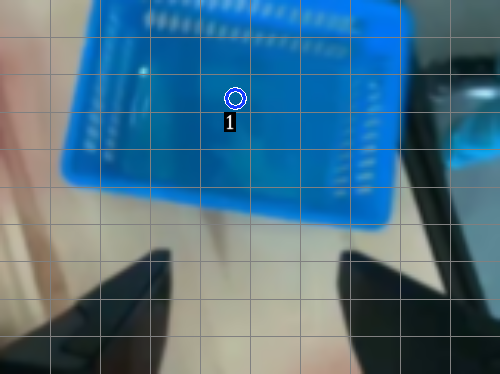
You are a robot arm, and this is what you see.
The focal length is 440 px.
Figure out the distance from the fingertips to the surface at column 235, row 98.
~18 cm
